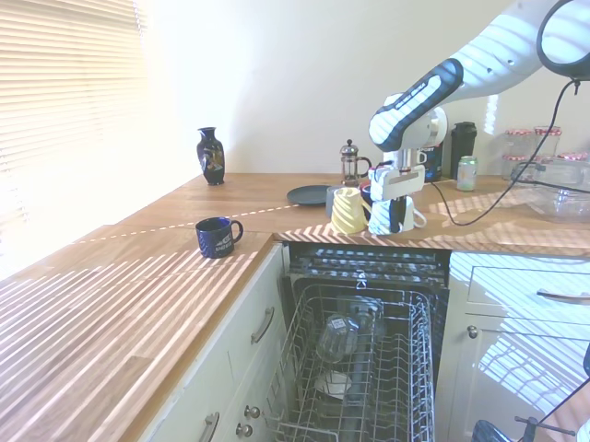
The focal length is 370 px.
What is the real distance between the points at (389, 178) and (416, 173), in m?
0.119
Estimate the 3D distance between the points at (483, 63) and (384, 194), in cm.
37.0
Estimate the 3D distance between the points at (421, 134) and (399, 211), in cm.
23.8
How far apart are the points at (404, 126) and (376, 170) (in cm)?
16.4
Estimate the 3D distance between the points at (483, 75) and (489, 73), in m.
0.009
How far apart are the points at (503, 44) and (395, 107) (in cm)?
22.0
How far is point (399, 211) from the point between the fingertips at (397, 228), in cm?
5.4
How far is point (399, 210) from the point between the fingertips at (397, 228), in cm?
5.7
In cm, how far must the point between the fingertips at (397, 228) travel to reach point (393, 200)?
9.0
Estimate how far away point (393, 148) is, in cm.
79.4
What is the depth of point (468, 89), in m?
0.633
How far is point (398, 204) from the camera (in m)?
0.960
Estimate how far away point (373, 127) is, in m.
0.796
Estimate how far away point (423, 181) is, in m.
1.004
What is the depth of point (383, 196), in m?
0.898
